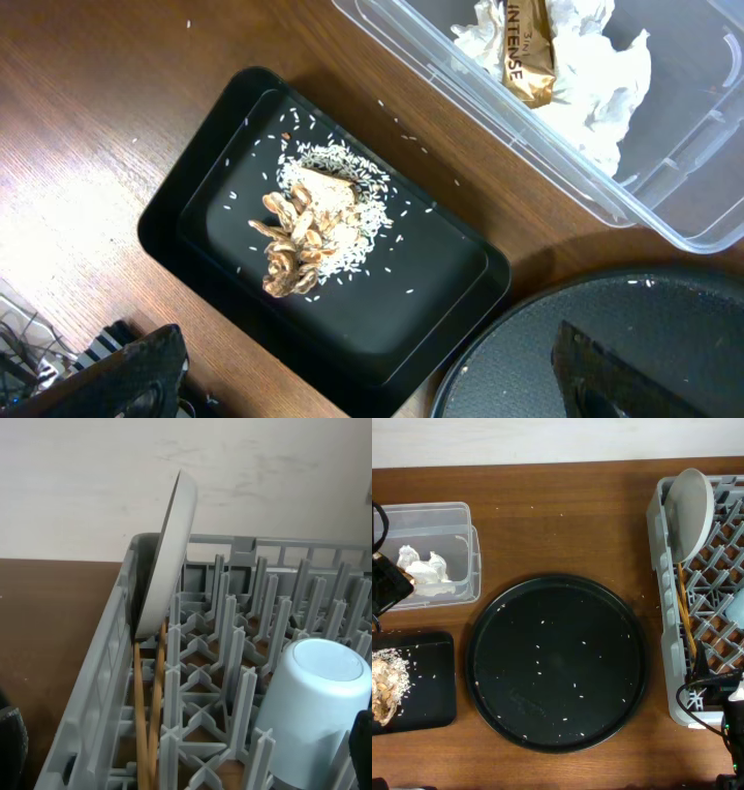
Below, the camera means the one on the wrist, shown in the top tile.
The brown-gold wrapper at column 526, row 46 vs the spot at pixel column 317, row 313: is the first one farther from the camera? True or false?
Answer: false
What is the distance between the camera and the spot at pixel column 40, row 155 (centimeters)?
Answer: 36.4 centimeters
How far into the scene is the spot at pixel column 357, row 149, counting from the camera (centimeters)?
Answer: 32.5 centimeters
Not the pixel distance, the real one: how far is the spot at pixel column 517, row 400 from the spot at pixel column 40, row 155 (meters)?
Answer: 0.506 meters
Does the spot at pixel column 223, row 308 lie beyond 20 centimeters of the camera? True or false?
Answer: true
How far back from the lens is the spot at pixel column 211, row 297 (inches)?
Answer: 13.1 inches
